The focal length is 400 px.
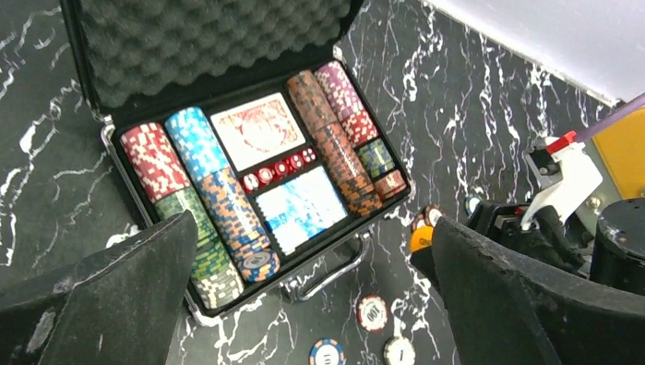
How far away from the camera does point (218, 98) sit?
16.07 inches

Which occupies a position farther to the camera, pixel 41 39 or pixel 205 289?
pixel 41 39

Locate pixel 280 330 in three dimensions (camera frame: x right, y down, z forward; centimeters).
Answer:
(-4.4, 15.3, 41.6)

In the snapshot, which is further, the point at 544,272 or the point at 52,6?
the point at 52,6

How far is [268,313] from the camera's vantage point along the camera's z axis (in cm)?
41.5

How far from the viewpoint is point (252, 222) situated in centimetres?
38.4

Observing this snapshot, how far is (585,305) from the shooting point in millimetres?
68

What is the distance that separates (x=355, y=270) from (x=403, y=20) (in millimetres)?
403

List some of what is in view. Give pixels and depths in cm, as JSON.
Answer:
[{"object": "red-backed deck", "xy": [258, 129], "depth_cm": 43.6}, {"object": "blue-backed deck", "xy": [303, 210], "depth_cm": 43.2}]

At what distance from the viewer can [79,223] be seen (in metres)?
0.360

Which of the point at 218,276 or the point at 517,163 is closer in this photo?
the point at 218,276

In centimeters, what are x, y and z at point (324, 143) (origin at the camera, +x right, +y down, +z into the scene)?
(0.2, -4.4, 45.3)

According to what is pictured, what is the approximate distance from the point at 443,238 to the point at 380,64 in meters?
0.484

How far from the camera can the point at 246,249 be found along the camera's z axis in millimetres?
376

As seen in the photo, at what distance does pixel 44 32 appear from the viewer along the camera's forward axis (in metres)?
0.387

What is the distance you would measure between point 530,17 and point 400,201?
1.520ft

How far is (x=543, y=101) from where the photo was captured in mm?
744

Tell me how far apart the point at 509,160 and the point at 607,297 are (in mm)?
633
